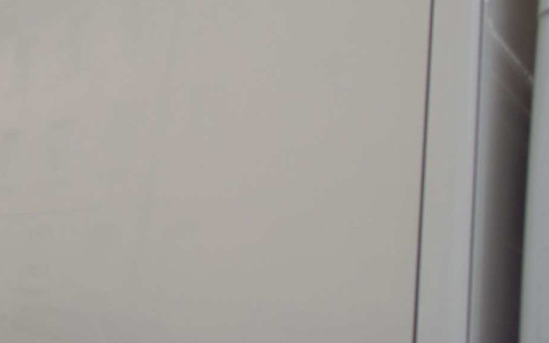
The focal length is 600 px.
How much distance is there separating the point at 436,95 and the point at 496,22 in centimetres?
16

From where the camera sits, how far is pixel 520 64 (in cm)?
111

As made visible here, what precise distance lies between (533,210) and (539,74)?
9.1 inches

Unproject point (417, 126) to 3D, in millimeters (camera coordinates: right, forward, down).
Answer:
(294, 1323, -88)

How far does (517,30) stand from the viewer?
1168mm

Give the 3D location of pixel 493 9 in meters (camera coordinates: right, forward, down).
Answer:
(0.40, 1.22, -0.29)

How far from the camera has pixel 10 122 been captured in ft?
7.48

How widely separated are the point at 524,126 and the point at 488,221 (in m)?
0.17

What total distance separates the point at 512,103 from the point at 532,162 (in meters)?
0.11

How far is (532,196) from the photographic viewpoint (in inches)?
44.2

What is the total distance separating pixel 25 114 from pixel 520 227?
71.3 inches

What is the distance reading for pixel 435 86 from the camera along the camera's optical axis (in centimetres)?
131

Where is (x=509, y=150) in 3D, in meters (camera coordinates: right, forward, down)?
(0.44, 1.19, -0.03)

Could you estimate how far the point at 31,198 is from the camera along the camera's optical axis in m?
2.13

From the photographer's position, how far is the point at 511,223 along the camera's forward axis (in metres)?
1.08

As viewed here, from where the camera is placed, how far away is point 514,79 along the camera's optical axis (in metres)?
1.13

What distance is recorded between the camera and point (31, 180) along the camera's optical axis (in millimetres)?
2123
